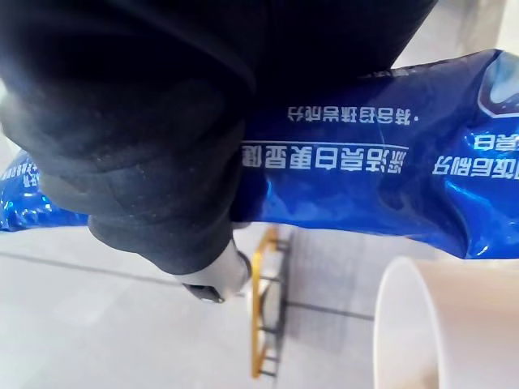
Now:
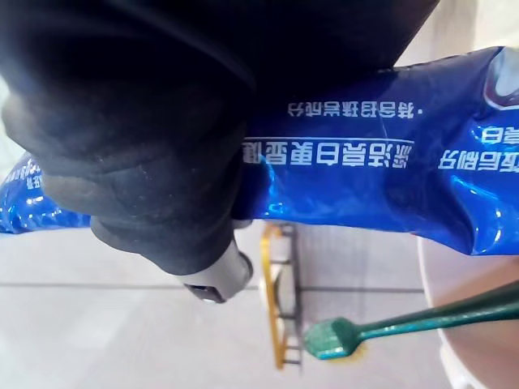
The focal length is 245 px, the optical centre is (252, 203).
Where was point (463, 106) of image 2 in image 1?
moved
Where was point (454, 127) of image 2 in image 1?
moved
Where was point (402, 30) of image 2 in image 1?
on the gripper
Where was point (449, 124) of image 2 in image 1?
moved
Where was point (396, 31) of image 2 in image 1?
on the gripper
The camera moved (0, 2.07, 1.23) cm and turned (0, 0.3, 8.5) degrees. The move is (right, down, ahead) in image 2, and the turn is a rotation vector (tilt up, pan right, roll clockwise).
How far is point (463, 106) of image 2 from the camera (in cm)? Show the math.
Match in image 1: it moved, so can't triangulate
Estimated depth ~ 7.1 cm
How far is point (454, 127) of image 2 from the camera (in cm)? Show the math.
Match in image 1: it moved, so can't triangulate
Estimated depth ~ 7.2 cm
